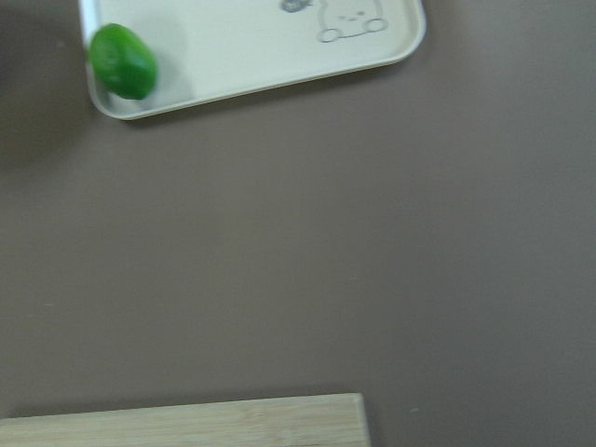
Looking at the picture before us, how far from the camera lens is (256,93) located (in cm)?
39.2

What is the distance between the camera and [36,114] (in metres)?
0.422

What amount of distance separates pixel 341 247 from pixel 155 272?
0.167 m

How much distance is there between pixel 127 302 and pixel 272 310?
0.133 m

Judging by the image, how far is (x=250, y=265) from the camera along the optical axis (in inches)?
14.77

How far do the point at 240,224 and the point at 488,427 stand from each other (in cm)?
25.7

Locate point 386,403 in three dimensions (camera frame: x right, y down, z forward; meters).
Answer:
(0.070, 0.142, 0.347)

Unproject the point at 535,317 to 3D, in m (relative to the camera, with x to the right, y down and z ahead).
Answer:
(0.186, 0.071, 0.338)

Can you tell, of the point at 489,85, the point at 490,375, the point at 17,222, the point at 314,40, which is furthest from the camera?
the point at 17,222

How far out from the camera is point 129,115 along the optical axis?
397 mm

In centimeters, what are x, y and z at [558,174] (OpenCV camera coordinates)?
(20.9, -4.1, 34.7)

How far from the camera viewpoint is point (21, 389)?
393mm

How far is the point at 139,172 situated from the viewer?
0.399m

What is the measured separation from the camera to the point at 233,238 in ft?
1.246

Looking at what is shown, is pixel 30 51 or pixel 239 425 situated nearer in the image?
pixel 239 425

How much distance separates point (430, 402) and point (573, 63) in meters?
0.300

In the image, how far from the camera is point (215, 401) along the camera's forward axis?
0.366m

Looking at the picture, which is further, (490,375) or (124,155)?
(124,155)

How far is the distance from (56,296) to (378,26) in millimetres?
379

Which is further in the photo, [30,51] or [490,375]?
[30,51]

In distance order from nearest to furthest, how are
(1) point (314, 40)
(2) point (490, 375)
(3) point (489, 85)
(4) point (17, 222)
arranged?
(2) point (490, 375)
(3) point (489, 85)
(1) point (314, 40)
(4) point (17, 222)

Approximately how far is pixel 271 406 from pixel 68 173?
28.3 centimetres

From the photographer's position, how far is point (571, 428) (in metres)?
0.326
